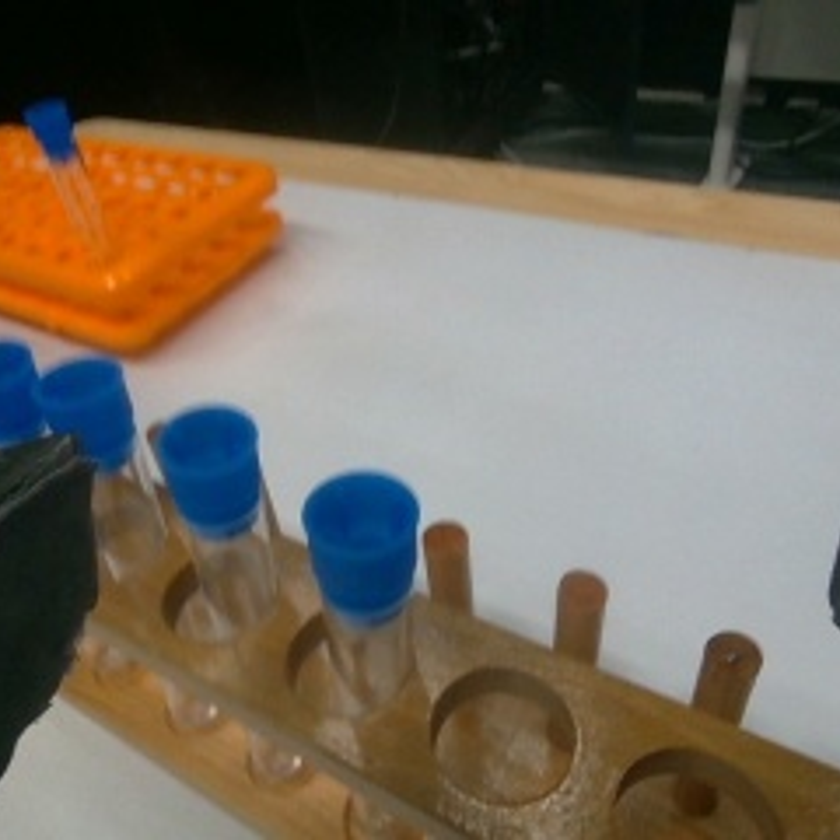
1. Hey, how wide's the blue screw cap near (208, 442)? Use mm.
about 15 mm
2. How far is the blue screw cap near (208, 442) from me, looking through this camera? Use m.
about 0.127 m
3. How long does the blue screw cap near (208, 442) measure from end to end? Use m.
about 0.022 m
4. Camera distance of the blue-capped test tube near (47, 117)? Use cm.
about 29.4 cm
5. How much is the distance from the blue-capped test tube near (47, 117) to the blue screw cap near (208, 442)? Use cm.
about 23.0 cm
